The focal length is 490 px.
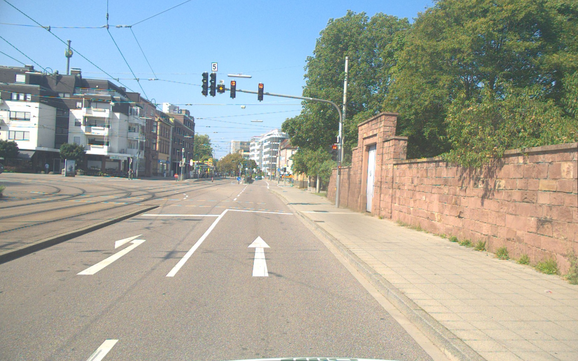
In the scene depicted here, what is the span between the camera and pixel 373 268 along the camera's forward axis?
760 centimetres

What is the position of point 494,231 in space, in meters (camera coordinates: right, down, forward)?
(4.01, 1.02, 9.73)

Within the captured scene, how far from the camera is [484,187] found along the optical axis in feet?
33.7

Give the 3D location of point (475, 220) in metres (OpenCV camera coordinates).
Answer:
(3.98, 0.89, 10.65)

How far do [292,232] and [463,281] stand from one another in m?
7.06

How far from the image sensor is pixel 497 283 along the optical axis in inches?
266

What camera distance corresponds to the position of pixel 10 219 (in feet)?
44.4

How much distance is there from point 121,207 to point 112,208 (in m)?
0.98

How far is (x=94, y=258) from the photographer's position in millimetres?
8671

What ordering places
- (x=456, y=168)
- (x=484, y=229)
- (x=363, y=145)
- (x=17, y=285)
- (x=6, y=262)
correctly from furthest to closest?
(x=363, y=145) → (x=456, y=168) → (x=484, y=229) → (x=6, y=262) → (x=17, y=285)

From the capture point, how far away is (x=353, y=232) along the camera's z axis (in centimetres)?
1261

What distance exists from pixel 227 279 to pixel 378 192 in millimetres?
12570

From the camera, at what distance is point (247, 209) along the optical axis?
70.0 ft

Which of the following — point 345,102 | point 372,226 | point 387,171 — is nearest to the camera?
point 372,226

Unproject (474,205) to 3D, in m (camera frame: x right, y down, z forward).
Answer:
(3.99, 0.59, 10.70)

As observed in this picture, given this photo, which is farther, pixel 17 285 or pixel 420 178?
pixel 420 178

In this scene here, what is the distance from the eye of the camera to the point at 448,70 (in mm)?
23325

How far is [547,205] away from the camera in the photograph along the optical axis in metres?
8.02

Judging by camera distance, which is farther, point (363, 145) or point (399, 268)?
point (363, 145)

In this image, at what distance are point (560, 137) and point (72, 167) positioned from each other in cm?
7032

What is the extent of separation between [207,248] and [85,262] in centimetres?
255

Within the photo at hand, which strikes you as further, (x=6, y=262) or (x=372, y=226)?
(x=372, y=226)

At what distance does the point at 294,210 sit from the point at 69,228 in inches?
465
